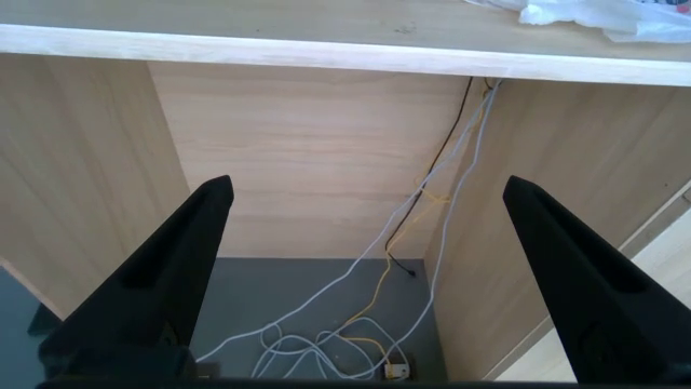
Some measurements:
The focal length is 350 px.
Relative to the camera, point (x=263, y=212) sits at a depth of 1.043 m.
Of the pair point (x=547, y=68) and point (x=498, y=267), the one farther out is point (x=498, y=267).
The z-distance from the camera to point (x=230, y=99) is 0.779 m.
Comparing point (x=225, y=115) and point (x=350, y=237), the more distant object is point (x=350, y=237).
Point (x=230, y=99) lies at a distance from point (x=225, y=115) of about 0.043 m.
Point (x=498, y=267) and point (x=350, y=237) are 0.496 m apart.
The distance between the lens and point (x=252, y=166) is 0.918 m.
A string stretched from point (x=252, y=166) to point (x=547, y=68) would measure 0.751 m.
